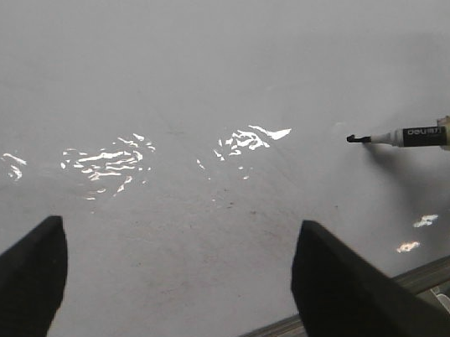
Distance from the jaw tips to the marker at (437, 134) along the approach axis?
14.8 cm

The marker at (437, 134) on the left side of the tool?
no

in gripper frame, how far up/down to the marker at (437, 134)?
2.4 cm down

